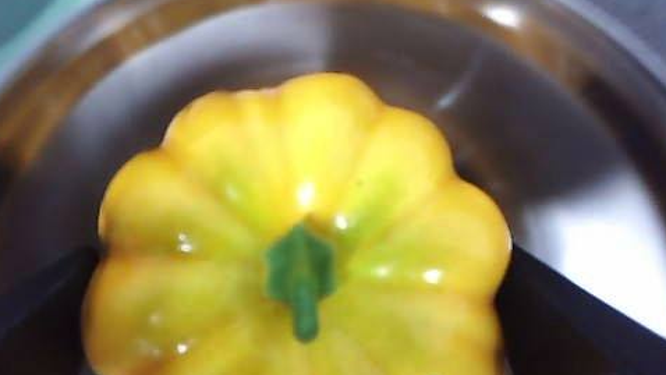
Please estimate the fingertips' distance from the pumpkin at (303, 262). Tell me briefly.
Measured from the fingertips, the pumpkin at (303, 262) is 3.7 centimeters away.

